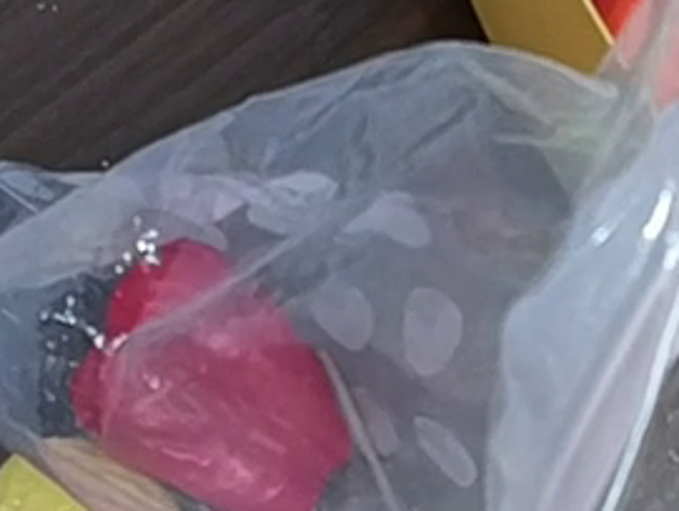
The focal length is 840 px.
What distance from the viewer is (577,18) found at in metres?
0.234

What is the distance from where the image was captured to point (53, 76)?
1.165 feet

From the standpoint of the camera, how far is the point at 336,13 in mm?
363

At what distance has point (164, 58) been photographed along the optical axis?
356 millimetres

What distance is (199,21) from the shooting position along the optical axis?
0.363 metres

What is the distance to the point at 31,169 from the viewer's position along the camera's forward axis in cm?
33.5

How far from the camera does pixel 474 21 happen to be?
1.187 feet

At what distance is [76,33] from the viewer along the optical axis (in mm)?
362
